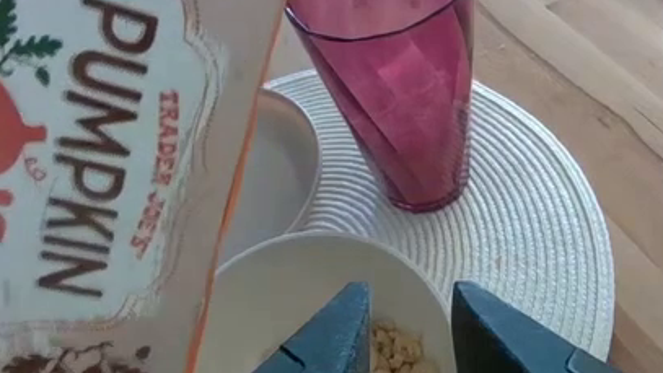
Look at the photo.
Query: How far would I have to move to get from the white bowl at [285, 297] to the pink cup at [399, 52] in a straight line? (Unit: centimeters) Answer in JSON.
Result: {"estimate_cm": 14.4}
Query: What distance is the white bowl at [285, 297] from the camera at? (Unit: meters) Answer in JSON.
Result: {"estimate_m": 0.292}
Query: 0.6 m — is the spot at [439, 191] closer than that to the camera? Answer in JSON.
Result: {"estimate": true}
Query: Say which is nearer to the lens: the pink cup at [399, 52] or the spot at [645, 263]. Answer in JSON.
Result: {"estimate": "pink cup at [399, 52]"}
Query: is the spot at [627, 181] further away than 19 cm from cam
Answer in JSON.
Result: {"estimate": true}
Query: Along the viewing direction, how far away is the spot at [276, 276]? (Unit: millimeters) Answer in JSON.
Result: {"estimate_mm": 286}
